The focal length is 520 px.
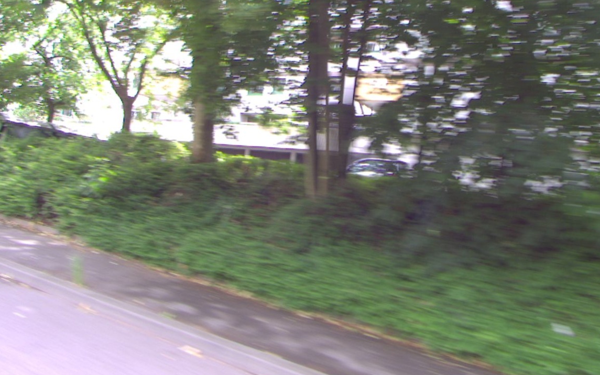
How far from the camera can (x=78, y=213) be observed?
343 inches

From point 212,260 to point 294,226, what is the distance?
1241 mm

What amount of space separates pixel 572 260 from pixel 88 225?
709cm

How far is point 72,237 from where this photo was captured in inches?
347

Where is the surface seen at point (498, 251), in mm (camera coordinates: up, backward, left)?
(-760, -6283, -2439)

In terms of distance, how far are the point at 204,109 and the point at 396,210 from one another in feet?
16.3

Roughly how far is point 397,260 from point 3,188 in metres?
7.72

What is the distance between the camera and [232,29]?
4.18 metres

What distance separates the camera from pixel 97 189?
29.2 ft

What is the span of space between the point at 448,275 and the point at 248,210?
12.7 ft

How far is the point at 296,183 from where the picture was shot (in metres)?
9.53

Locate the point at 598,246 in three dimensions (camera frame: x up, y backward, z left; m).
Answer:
(-0.69, -6.12, -3.61)

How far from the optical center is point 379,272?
6563mm

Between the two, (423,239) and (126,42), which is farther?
(126,42)

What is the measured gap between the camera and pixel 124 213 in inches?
336

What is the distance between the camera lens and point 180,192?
9.46 meters

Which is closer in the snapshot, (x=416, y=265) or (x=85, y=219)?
(x=416, y=265)

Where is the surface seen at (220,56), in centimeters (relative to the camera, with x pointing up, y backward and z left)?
(230, -949, 144)

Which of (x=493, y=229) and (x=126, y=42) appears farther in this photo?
(x=126, y=42)

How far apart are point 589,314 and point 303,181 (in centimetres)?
574

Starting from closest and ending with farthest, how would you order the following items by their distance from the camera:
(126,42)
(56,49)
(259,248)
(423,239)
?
1. (423,239)
2. (259,248)
3. (126,42)
4. (56,49)

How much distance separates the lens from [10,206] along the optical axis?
9.81 meters

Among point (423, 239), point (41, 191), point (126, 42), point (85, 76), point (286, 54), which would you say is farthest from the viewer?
point (85, 76)
